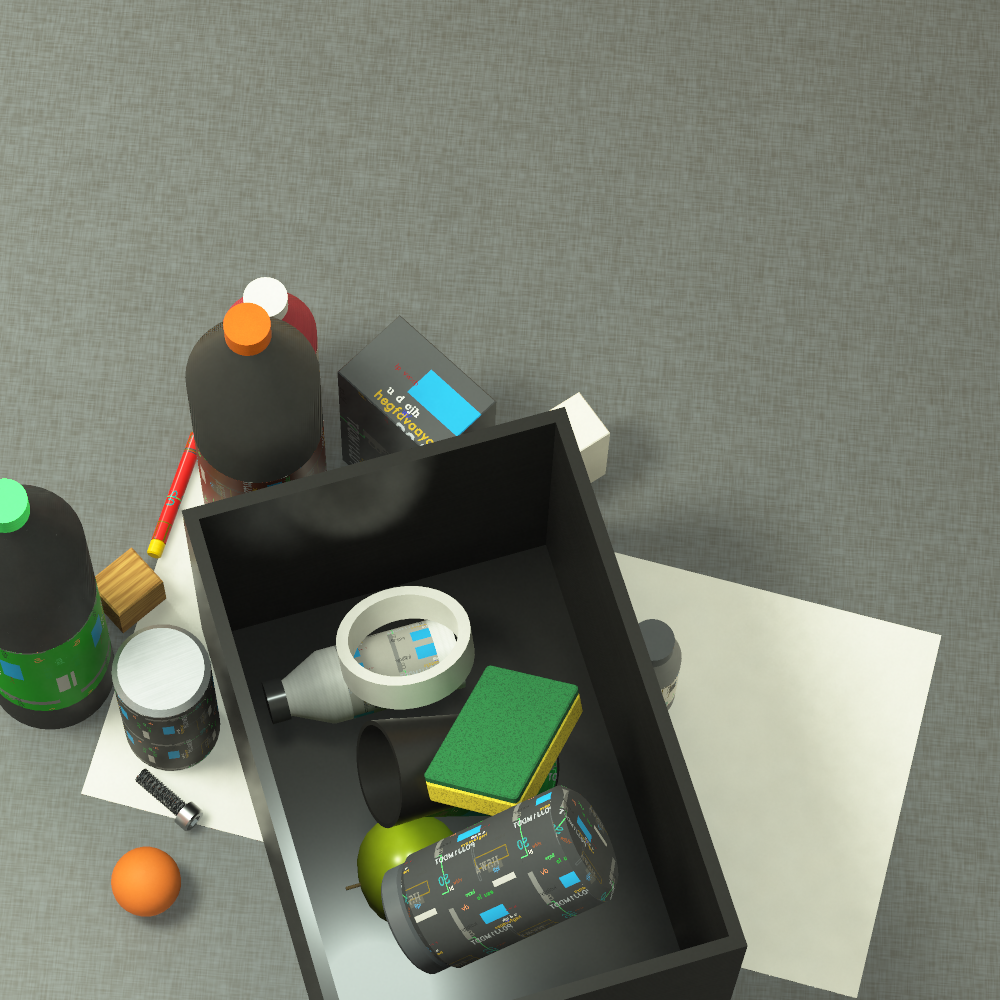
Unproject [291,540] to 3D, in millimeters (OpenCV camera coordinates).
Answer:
(-140, 27, 2363)

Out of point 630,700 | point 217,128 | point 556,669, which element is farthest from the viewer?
point 217,128

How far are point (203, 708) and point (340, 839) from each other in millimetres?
144

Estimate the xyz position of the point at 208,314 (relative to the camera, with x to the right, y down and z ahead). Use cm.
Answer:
(-21.3, -13.6, 258.2)

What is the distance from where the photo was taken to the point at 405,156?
2.635 metres

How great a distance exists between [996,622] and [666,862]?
321mm

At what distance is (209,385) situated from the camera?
2.280 meters

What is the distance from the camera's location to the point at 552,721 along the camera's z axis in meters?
2.262

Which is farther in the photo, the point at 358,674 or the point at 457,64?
the point at 457,64

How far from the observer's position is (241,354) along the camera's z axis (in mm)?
2244

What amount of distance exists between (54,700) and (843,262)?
67.1cm

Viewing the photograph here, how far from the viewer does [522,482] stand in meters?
2.392

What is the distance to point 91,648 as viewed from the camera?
2368mm

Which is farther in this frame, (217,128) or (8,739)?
(217,128)

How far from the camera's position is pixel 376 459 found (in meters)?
2.301

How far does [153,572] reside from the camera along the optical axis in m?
2.465

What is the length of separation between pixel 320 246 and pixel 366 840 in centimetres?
48.0

